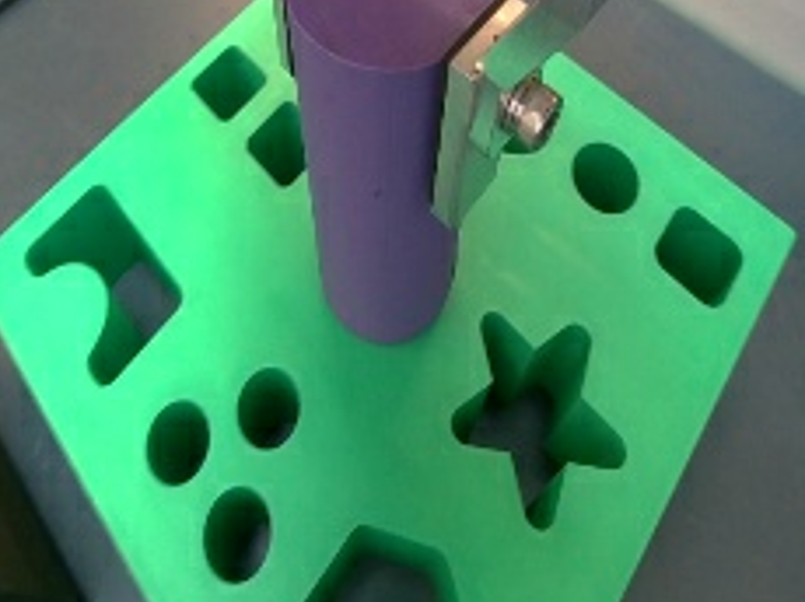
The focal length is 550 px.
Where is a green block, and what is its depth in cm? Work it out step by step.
Pixel: (610, 281)
Endpoints: (44, 202), (663, 505)
Span in the image = √((663 - 44)² + (505 - 202)²) = 689 px
Physical span ≈ 24.5 cm
Distance = focal length · physical span / span in the image = 550 · 24.5 / 689 = 19.6 cm
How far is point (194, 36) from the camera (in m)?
0.33
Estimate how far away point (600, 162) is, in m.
0.23
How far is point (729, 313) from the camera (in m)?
0.20
